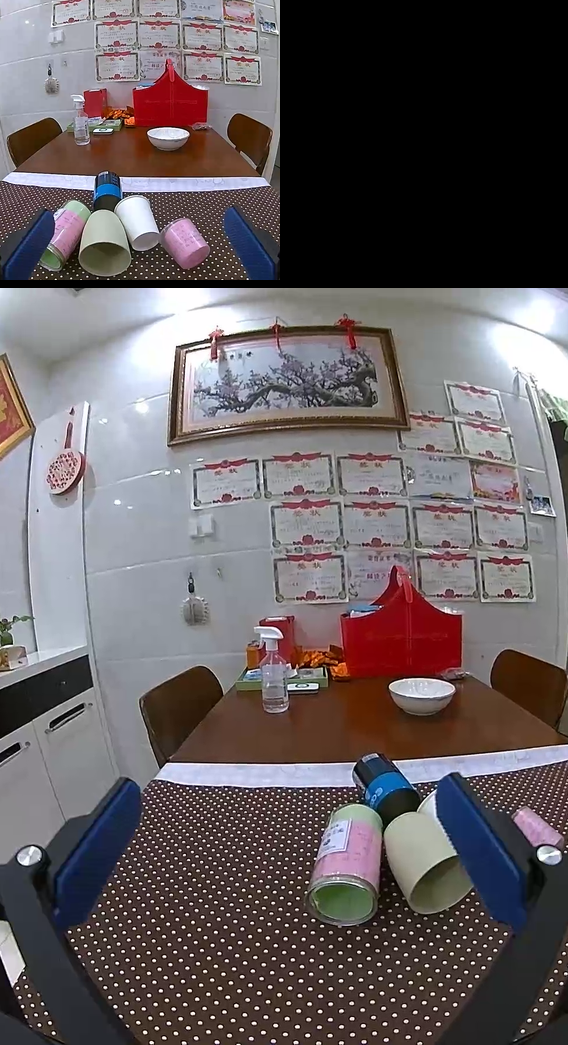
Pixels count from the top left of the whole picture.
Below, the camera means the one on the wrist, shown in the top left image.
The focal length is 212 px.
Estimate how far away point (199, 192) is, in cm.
52.0
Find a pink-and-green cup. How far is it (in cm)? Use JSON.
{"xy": [65, 236], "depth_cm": 30.6}
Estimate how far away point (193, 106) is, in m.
1.098
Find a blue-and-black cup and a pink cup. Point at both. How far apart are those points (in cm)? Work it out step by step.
Blue-and-black cup: at (107, 190), depth ≈ 43.2 cm
Pink cup: at (186, 243), depth ≈ 29.4 cm
Gap across the image ≈ 14.9 cm
Depth gap = 43.2 - 29.4 = 13.8 cm
Distance = √(gap across the image² + depth gap²) = √(14.9² + 13.8²) = 20.3 cm
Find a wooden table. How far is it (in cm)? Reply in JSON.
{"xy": [138, 157], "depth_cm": 74.8}
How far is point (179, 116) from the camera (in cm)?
111.8
